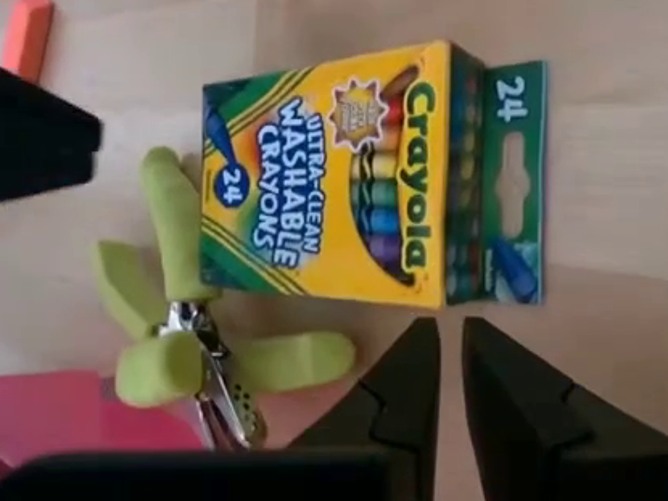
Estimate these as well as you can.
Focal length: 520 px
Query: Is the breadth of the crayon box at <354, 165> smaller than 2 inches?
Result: No
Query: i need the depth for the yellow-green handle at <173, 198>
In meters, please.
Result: 0.21
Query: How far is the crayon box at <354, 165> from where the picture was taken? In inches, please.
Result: 6
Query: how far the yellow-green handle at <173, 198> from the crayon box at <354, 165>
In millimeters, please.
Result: 99
